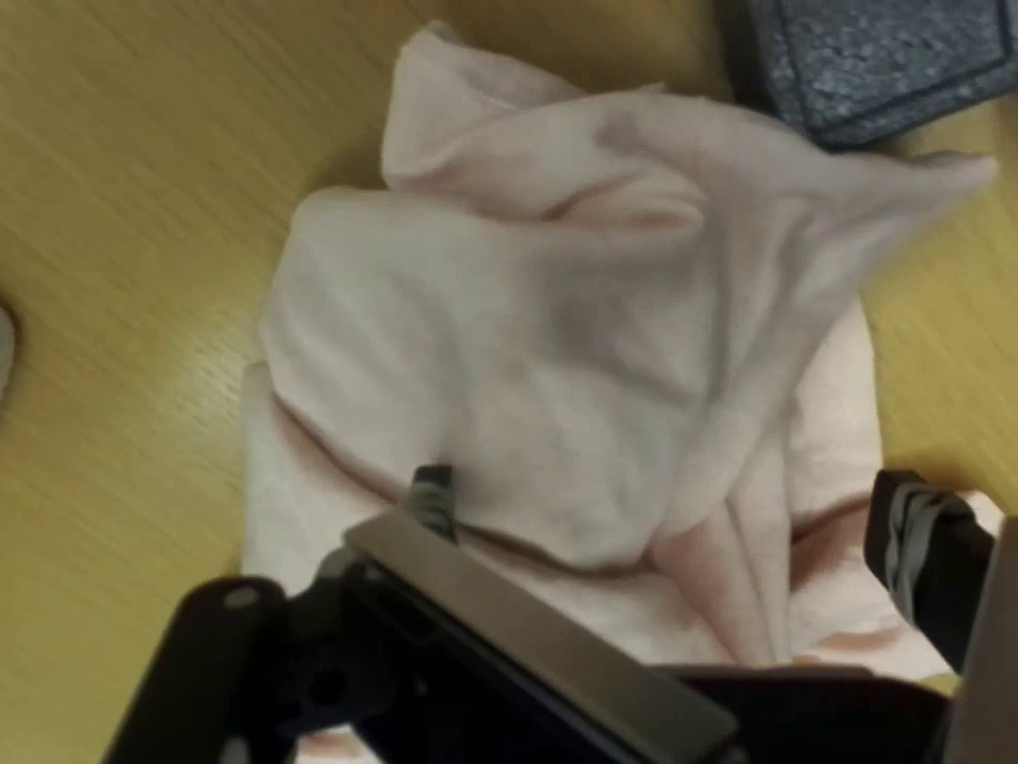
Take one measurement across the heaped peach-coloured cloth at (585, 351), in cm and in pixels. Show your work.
True size ~ 15.6 cm
Edges: (272, 289), (875, 409)
Size in the image = sqrt((875 - 272)**2 + (409 - 289)**2) = 615 px
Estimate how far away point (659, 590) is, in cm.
17.7
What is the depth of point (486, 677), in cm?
8.6
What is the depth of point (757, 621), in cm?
19.1
